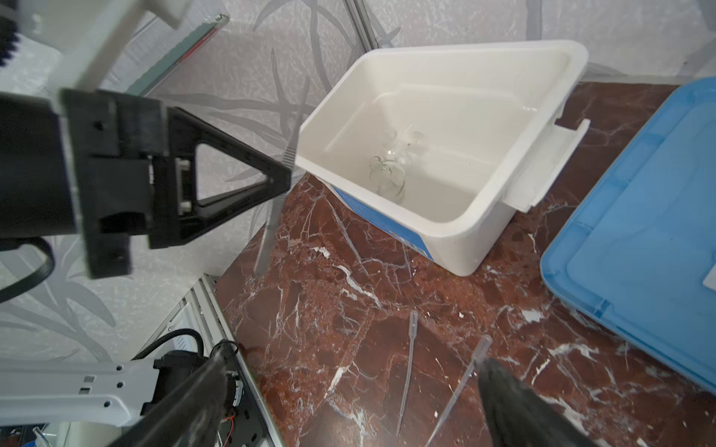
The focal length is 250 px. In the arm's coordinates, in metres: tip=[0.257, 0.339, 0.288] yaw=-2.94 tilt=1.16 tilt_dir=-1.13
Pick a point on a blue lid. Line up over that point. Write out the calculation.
Blue lid: pixel (630, 256)
Going straight down, the gripper lands at: (458, 404)
Offset right in the picture ≈ 0.215 m
Offset up in the picture ≈ 0.121 m
Picture right, in the arm's axes = (cos(yaw), sin(yaw)) = (cos(-2.94), sin(-2.94)) = (-0.980, -0.200)
Picture up, in the arm's axes = (-sin(yaw), cos(yaw)) = (0.200, -0.980)
Move = offset right × picture right + offset up × picture up = 0.215 × (-0.980, -0.200) + 0.121 × (0.200, -0.980) = (-0.186, -0.162) m
Goal = tip + move = (0.257, 0.339) + (-0.186, -0.162) = (0.071, 0.177) m
Length of the move = √((-0.186)² + (-0.162)²) = 0.247 m
Already lined up (within 0.02 m)? 0.247 ≥ 0.02, so no
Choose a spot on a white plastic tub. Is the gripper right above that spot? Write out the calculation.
White plastic tub: pixel (471, 101)
Going straight down, the gripper lands at: (458, 404)
Offset right in the picture ≈ 0.120 m
Offset up in the picture ≈ 0.337 m
Picture right, in the arm's axes = (cos(yaw), sin(yaw)) = (cos(-2.94), sin(-2.94)) = (-0.980, -0.200)
Picture up, in the arm's axes = (-sin(yaw), cos(yaw)) = (0.200, -0.980)
Move = offset right × picture right + offset up × picture up = 0.120 × (-0.980, -0.200) + 0.337 × (0.200, -0.980) = (-0.050, -0.354) m
Goal = tip + move = (0.257, 0.339) + (-0.050, -0.354) = (0.207, -0.015) m
Length of the move = √((-0.050)² + (-0.354)²) = 0.358 m
Lined up (within 0.02 m)? 0.358 ≥ 0.02, so no
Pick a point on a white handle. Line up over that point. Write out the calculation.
White handle: pixel (545, 162)
Going straight down, the gripper lands at: (458, 404)
Offset right in the picture ≈ 0.141 m
Offset up in the picture ≈ 0.166 m
Picture right, in the arm's axes = (cos(yaw), sin(yaw)) = (cos(-2.94), sin(-2.94)) = (-0.980, -0.200)
Picture up, in the arm's axes = (-sin(yaw), cos(yaw)) = (0.200, -0.980)
Move = offset right × picture right + offset up × picture up = 0.141 × (-0.980, -0.200) + 0.166 × (0.200, -0.980) = (-0.105, -0.191) m
Goal = tip + move = (0.257, 0.339) + (-0.105, -0.191) = (0.152, 0.148) m
Length of the move = √((-0.105)² + (-0.191)²) = 0.218 m
Already lined up (within 0.02 m)? 0.218 ≥ 0.02, so no
